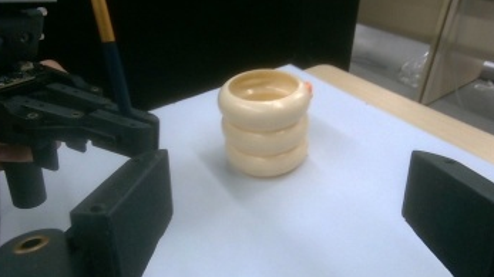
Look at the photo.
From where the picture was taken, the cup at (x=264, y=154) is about 33.7 centimetres away.
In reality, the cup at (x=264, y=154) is 9.4 centimetres wide.
